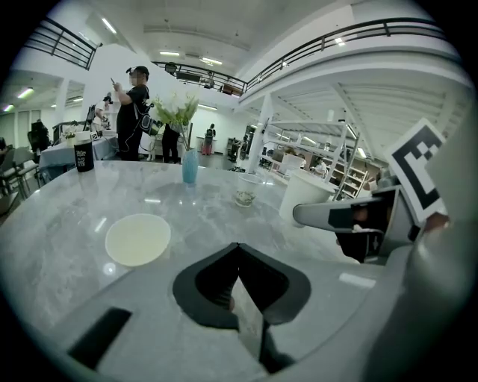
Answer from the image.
What's the cup at x=248, y=182's width?
Answer:
About 5 cm.
Along whichever side is longest, how long is the cup at x=248, y=182?
Answer:
About 9 cm.
I want to know how far the cup at x=248, y=182 is from the camera.
Answer:
About 30 cm.
